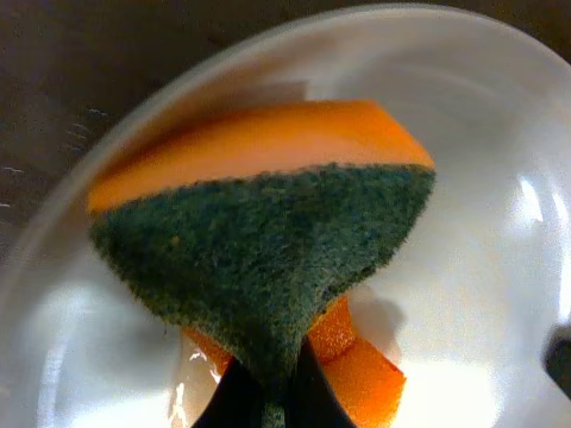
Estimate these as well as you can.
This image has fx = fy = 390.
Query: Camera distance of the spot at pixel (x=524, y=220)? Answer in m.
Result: Roughly 0.131 meters
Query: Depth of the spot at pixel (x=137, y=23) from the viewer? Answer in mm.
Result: Roughly 76 millimeters
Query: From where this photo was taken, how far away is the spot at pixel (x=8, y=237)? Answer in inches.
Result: Roughly 3.0 inches
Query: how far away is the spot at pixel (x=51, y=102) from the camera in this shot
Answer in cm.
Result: Roughly 7.3 centimeters
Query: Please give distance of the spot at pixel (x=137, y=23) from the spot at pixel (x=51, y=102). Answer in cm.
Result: Roughly 2.3 centimeters
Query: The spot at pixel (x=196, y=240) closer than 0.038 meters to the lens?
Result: No
